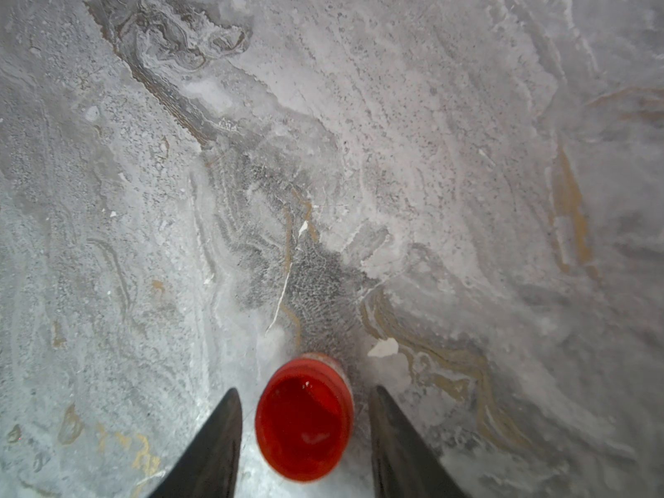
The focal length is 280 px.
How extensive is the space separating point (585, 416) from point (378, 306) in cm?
8.1

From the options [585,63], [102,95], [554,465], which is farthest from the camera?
[102,95]

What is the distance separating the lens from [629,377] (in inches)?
4.41

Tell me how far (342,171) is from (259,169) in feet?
0.146

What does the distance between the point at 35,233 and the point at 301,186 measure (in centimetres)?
16.6

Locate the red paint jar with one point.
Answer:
(303, 427)

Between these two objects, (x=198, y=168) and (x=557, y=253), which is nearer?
(x=557, y=253)

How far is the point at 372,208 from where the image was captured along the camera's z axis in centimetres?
13.5

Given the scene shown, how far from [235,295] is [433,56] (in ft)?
0.498

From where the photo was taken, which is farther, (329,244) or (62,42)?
(62,42)

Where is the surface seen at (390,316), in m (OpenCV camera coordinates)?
(0.025, 0.027, 0.124)

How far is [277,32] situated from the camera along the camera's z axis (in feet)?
0.532

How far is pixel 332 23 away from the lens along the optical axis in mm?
159

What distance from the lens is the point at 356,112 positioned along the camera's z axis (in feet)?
0.478

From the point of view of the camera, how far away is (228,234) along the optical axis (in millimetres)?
140

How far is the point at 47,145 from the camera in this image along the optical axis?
16.6cm

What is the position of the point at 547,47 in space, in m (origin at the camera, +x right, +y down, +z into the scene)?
(0.102, -0.090, 0.141)

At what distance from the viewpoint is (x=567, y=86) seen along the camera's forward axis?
0.448 feet
